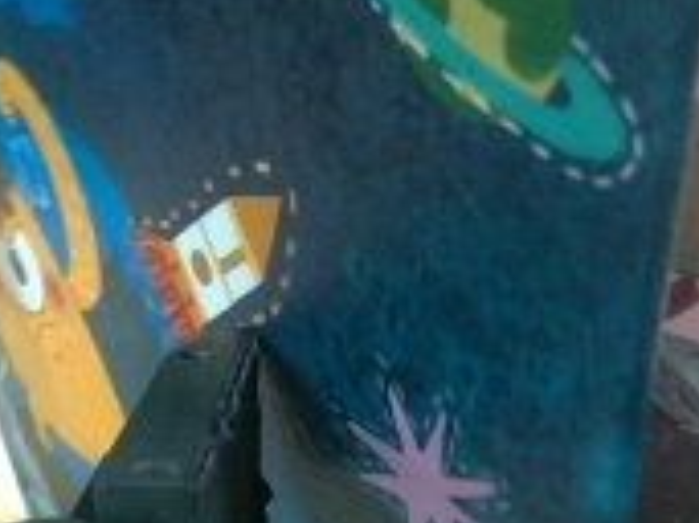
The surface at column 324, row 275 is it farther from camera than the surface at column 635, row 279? Yes
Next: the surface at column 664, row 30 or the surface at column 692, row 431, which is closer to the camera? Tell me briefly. The surface at column 664, row 30, it seems.
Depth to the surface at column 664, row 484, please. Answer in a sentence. It's 7.8 centimetres away.
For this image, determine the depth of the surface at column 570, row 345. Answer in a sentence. That's 6.6 centimetres.
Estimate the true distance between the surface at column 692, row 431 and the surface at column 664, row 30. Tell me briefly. Best guess: 3.6 centimetres.
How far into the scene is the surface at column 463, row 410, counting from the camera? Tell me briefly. Maybe 7.6 centimetres.
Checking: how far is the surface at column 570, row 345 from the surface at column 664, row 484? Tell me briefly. About 2.2 centimetres.
